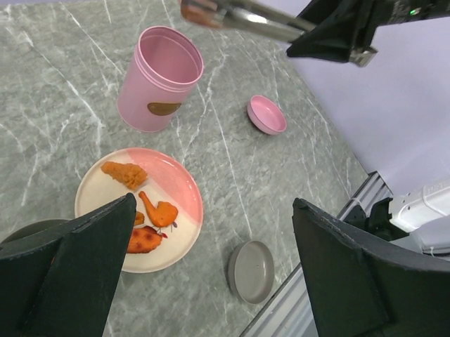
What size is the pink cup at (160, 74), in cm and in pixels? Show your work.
Real span ≈ 18.3 cm
Edges: (134, 128), (181, 33)
Apparent span = √((181 - 134)² + (128 - 33)²) = 106 px
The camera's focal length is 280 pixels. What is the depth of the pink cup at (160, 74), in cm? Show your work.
Distance = focal length × real span / apparent span = 280 × 18.3 / 106 = 48.3 cm
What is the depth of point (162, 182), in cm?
49.1
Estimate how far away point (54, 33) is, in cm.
49.9
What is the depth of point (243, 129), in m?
0.651
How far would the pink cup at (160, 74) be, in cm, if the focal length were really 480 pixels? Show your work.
Distance = focal length × real span / apparent span = 480 × 18.3 / 106 = 82.9 cm
